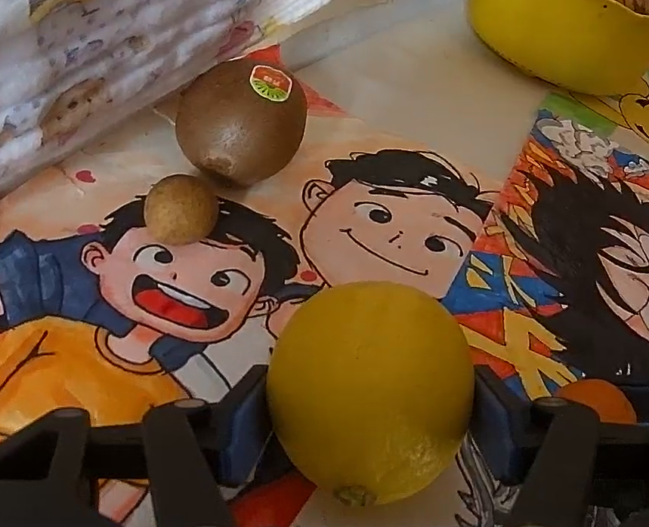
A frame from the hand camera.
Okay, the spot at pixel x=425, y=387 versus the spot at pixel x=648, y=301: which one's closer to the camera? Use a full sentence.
Between the spot at pixel x=425, y=387 and the spot at pixel x=648, y=301, the one that comes first in depth is the spot at pixel x=425, y=387.
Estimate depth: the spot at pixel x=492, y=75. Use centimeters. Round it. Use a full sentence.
Along the camera's viewing axis, the spot at pixel x=492, y=75 is 40 centimetres out.
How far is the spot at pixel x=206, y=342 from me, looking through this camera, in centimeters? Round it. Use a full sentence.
The spot at pixel x=206, y=342 is at a depth of 18 centimetres.
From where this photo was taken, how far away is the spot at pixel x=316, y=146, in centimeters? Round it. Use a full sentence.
Along the camera's viewing axis, the spot at pixel x=316, y=146 is 28 centimetres out.
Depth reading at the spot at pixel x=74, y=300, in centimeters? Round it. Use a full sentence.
From the lens, the spot at pixel x=74, y=300 is about 18 centimetres away.
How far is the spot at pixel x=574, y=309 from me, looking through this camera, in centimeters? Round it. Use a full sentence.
In this image, the depth of the spot at pixel x=574, y=309 is roughly 23 centimetres.
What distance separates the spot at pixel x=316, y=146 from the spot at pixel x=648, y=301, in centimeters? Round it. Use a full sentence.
distance from the spot at pixel x=316, y=146 to the spot at pixel x=648, y=301 is roughly 19 centimetres
